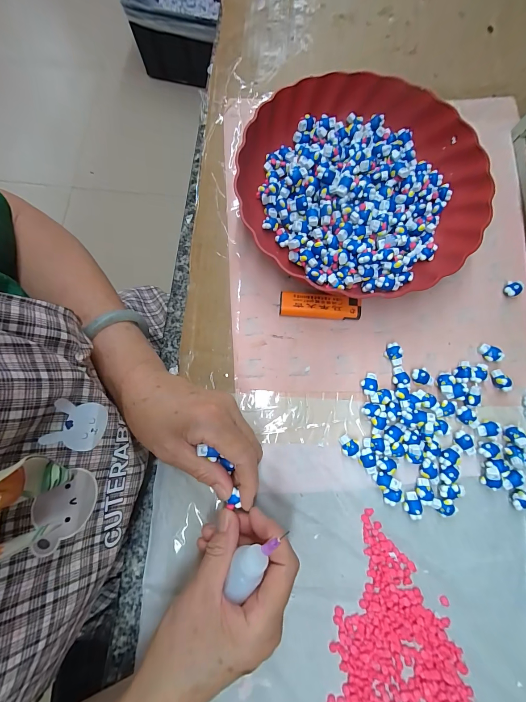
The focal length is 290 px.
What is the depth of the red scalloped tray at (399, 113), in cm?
31.1
